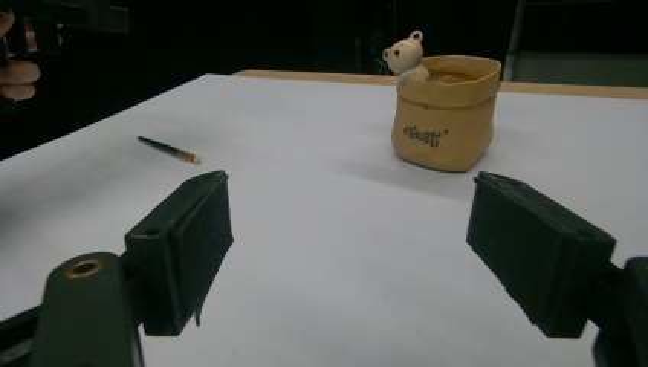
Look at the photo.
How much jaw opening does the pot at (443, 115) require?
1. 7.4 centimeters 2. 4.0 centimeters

1. 7.4 centimeters

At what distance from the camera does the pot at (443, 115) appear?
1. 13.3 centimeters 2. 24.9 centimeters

2. 24.9 centimeters

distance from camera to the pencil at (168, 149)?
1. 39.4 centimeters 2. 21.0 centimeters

1. 39.4 centimeters

